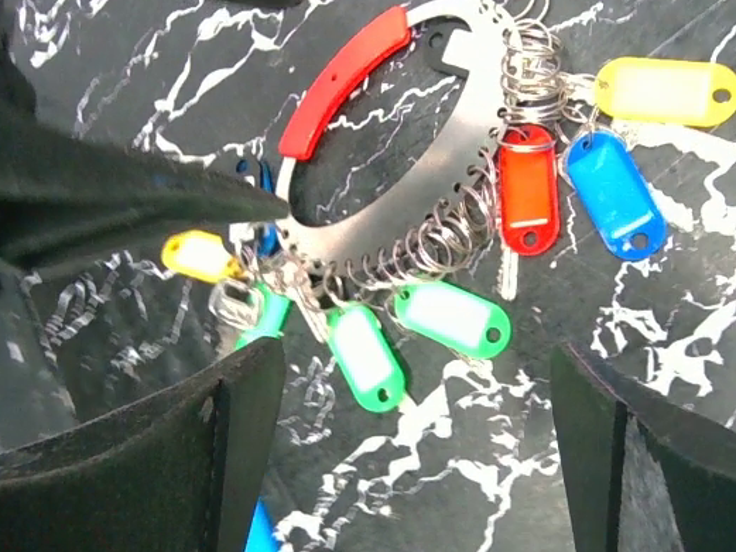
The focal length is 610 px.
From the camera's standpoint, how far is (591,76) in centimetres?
21.7

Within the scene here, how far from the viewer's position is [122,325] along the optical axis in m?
0.333

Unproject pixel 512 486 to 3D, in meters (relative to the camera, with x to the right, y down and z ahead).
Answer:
(0.054, 0.079, 0.223)

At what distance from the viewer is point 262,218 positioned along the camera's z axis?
199 mm

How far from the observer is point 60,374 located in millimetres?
355

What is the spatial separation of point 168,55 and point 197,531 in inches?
11.33

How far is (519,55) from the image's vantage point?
8.87 inches

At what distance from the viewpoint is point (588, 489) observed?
10.7cm

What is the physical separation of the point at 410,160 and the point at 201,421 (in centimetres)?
17.5

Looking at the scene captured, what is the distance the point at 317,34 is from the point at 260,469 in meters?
0.212

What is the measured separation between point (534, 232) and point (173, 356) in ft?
0.622

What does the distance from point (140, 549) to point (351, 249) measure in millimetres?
185

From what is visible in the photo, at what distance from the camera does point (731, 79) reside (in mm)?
192

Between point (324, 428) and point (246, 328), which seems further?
point (246, 328)

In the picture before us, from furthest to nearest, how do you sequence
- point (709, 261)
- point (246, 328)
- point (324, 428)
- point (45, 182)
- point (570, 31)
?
1. point (246, 328)
2. point (324, 428)
3. point (570, 31)
4. point (709, 261)
5. point (45, 182)

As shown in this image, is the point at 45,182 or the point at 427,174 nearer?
the point at 45,182

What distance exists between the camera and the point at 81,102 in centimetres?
36.3

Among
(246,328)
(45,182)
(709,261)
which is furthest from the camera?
(246,328)

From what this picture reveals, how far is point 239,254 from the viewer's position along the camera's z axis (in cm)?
28.3

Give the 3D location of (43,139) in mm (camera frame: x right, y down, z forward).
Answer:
(-71, -30, 144)

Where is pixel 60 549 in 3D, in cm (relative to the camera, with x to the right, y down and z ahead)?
(-3.0, 2.7, 6.5)

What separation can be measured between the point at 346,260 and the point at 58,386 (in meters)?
0.198

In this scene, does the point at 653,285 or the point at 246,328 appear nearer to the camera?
the point at 653,285
